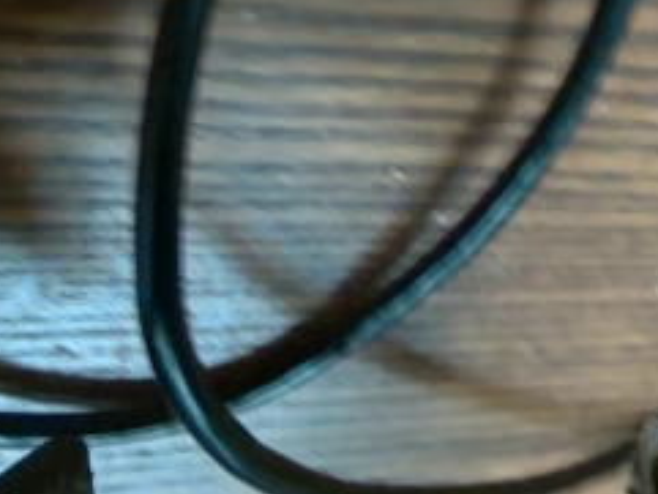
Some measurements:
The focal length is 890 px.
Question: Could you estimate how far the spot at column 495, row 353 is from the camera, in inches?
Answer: Looking through the camera, the spot at column 495, row 353 is about 5.5 inches away.

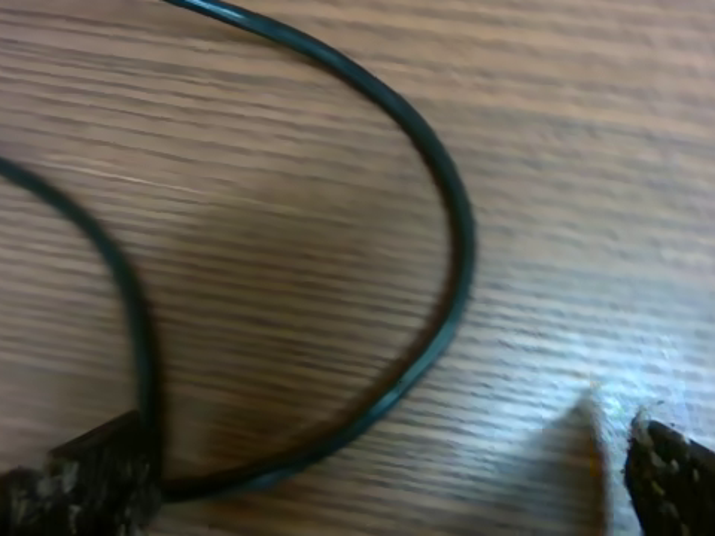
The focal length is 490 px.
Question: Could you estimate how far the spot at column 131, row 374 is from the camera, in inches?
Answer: Looking through the camera, the spot at column 131, row 374 is about 4.9 inches away.

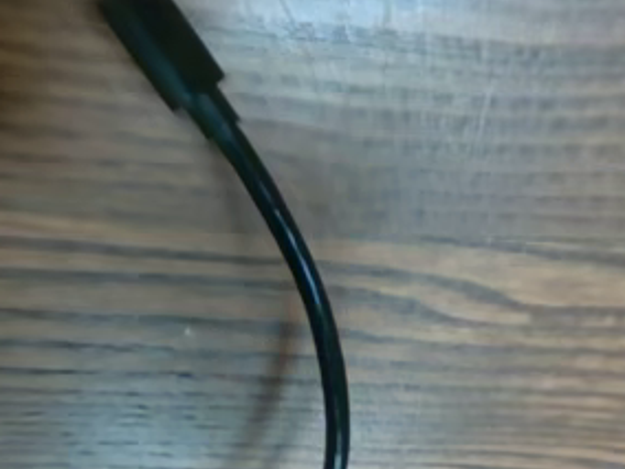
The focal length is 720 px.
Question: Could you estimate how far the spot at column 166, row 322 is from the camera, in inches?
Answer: Looking through the camera, the spot at column 166, row 322 is about 5.7 inches away.

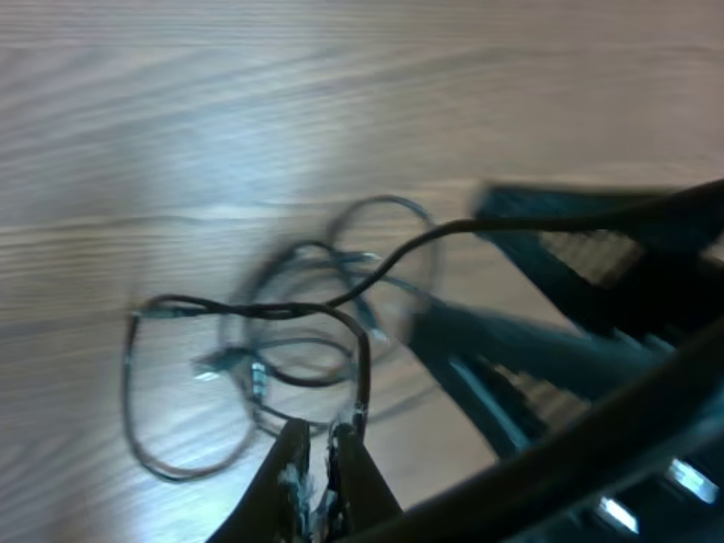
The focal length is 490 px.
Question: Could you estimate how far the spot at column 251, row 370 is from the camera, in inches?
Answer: Looking through the camera, the spot at column 251, row 370 is about 16.4 inches away.

